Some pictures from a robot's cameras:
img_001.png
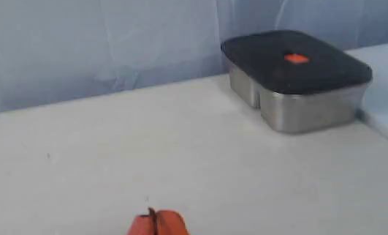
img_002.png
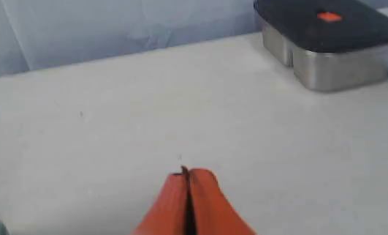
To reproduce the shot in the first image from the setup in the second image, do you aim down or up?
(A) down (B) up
B
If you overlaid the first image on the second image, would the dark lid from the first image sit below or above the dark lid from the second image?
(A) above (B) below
B
